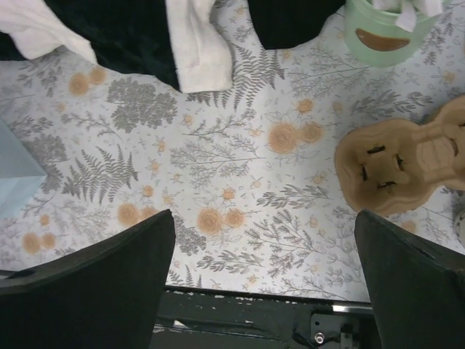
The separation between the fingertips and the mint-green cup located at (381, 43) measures 28 cm.
